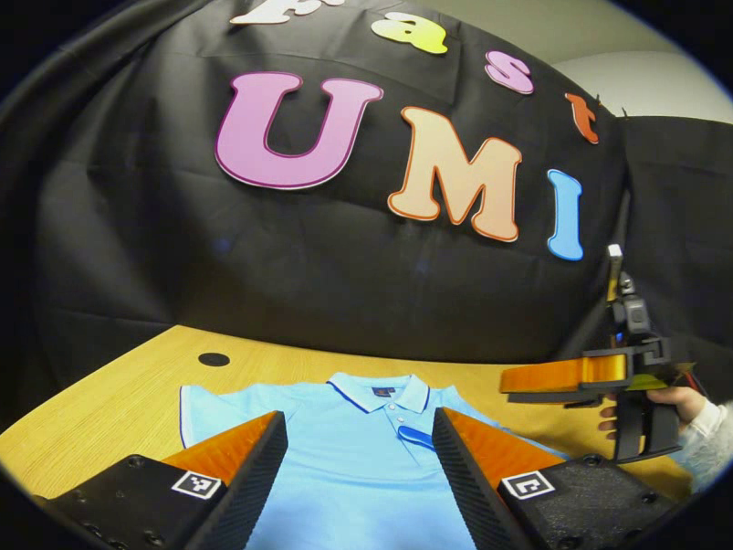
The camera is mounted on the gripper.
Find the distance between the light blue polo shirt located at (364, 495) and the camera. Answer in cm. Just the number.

17.4

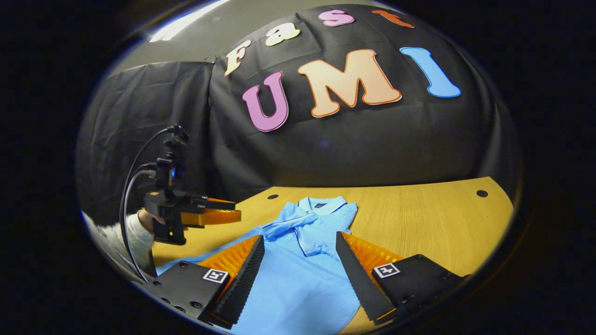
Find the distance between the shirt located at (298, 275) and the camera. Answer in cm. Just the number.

21.0

